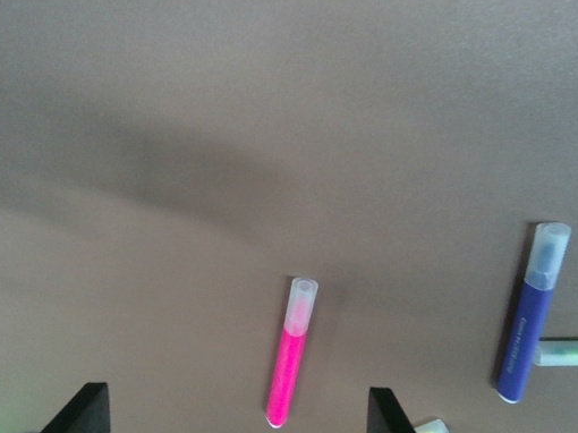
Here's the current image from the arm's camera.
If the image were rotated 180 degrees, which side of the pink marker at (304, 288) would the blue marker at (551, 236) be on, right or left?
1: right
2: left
2
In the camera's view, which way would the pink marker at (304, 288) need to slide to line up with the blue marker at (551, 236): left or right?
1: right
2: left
1
